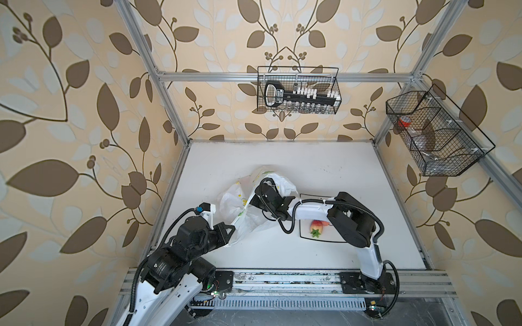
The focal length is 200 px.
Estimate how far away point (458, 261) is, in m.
0.719
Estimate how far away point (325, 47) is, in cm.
85.3
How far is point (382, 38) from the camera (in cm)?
82.4
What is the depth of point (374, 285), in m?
0.642
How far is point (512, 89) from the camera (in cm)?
56.8
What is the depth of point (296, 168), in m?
1.096
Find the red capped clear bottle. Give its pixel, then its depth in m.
(405, 121), 0.892 m
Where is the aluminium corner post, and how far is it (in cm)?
(384, 129), 117.2 cm
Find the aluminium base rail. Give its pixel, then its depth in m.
(247, 290), 0.737 m
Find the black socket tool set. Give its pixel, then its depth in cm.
(275, 96), 86.3 cm
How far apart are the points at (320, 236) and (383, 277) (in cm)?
25.3
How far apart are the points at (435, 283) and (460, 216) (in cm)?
27.5
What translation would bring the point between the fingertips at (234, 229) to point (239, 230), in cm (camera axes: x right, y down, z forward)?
1.0, 2.0, 4.3
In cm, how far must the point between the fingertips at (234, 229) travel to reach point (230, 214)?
10.1
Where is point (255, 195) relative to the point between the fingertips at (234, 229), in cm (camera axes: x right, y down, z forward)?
6.9, -10.9, 4.6
